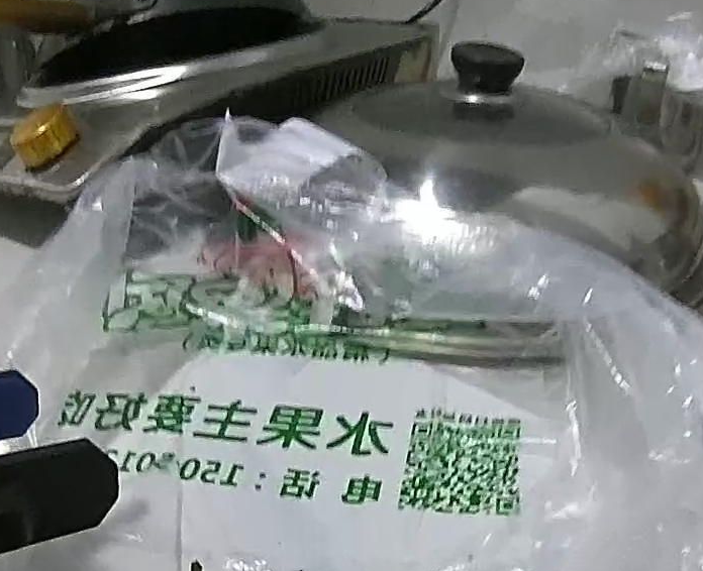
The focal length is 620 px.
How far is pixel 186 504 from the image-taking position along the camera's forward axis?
0.199 m

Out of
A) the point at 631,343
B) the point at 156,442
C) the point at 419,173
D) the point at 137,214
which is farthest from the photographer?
the point at 419,173

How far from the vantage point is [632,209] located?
0.293 m

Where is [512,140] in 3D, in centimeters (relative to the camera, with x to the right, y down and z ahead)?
(8.0, -7.8, 31.2)

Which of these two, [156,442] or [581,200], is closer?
[156,442]

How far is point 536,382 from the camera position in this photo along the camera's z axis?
0.789 feet

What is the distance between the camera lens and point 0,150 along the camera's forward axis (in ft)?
1.224

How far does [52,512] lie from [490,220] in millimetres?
167

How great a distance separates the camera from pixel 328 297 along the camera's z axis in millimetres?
260

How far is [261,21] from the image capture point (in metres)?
0.542

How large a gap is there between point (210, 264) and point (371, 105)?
139 millimetres

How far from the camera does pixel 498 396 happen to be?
235 mm

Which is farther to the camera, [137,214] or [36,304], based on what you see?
[137,214]

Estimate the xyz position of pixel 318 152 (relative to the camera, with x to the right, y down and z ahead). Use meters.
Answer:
(-0.015, -0.058, 0.267)

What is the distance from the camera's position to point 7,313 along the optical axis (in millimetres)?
196

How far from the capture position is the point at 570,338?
7.48 inches

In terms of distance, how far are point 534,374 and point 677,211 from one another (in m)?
0.142

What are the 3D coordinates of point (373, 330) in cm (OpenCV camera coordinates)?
(0.9, 1.8, 25.4)

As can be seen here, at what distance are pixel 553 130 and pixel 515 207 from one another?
0.065 meters

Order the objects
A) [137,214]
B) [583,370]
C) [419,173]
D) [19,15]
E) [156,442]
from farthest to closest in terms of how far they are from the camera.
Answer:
[19,15], [419,173], [137,214], [156,442], [583,370]

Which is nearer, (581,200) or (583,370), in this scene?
(583,370)

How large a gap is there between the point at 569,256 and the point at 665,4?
43.7 centimetres

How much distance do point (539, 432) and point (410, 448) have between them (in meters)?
0.049
